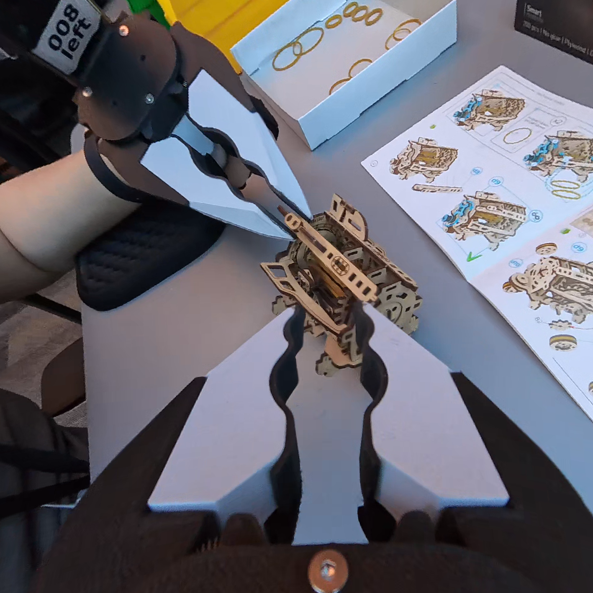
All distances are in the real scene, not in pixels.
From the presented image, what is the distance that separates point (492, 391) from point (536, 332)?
43 mm

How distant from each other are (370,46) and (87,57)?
278 mm

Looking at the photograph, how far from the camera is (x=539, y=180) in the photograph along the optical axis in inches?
8.79

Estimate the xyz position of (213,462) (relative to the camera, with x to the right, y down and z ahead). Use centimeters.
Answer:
(-1.7, 3.5, 6.9)

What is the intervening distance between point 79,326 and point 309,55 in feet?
5.376

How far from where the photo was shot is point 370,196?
29.2cm

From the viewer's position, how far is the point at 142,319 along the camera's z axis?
1.127ft

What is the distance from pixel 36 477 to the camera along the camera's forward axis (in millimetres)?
289

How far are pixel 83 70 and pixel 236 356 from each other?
225mm

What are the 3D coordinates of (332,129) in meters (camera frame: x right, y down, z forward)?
(0.037, -0.154, 0.338)

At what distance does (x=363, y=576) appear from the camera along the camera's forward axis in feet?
0.144

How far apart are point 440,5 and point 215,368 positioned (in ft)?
1.296

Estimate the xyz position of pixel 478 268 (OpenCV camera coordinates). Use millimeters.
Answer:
(124, -18, 219)

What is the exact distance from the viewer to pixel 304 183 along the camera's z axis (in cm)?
33.2

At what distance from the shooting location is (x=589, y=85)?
248 millimetres

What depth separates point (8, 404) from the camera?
333 mm

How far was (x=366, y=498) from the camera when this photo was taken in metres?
0.180
